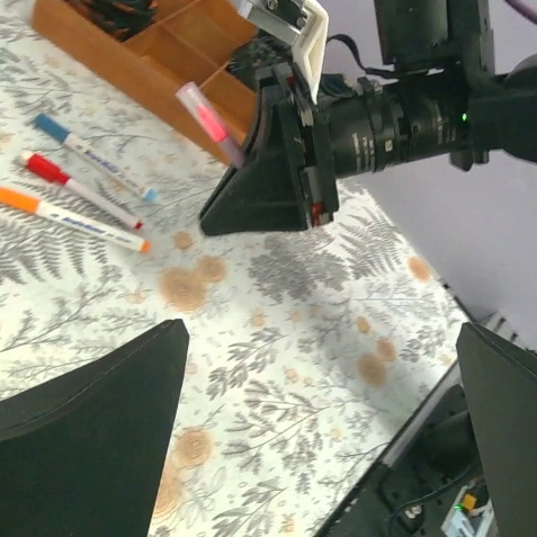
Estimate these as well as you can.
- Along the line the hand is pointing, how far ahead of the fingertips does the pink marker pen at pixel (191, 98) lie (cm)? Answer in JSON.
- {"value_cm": 20}
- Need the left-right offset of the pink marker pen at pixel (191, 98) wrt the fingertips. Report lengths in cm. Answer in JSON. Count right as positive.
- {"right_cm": -9}
